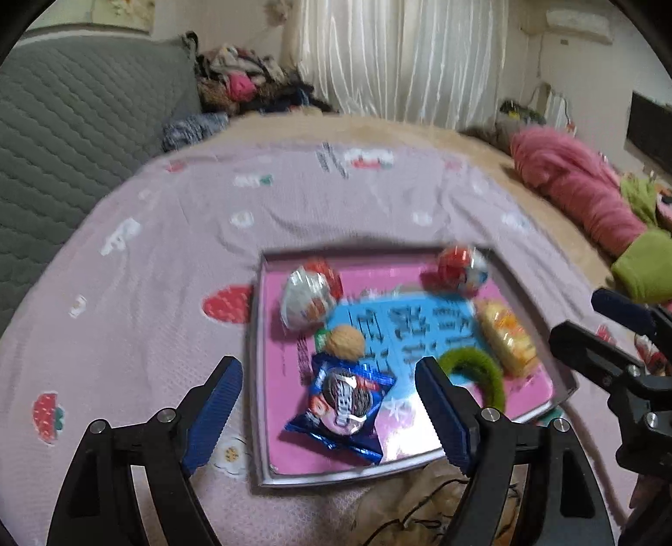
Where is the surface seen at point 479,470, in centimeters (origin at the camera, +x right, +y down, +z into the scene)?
(3.8, 5.0, 4.8)

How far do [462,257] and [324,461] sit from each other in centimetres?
23.6

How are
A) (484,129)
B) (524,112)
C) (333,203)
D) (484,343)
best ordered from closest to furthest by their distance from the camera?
(484,343), (333,203), (484,129), (524,112)

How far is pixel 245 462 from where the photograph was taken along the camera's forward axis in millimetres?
150

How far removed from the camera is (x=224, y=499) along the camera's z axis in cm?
12.2

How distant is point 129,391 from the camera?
0.542ft

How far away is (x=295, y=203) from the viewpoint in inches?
15.82

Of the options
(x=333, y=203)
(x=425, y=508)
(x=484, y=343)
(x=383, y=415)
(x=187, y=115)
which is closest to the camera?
(x=425, y=508)

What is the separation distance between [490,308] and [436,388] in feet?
0.650

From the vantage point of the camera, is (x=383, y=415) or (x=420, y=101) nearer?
(x=383, y=415)

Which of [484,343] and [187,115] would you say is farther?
[187,115]

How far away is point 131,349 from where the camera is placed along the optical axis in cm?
19.7

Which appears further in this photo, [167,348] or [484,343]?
[484,343]

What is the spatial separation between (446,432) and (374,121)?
1.356 m

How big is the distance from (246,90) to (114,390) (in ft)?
5.108

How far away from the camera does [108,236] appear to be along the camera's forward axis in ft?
1.048

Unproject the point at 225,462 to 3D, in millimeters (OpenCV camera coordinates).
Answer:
(-80, 136, 146)

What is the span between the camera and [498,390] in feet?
0.602

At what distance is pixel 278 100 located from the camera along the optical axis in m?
1.378

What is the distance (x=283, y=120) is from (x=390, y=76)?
149.1 cm

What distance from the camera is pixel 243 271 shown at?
293 millimetres

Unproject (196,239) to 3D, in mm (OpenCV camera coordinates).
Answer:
(-190, -48, 329)

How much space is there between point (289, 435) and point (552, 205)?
924mm
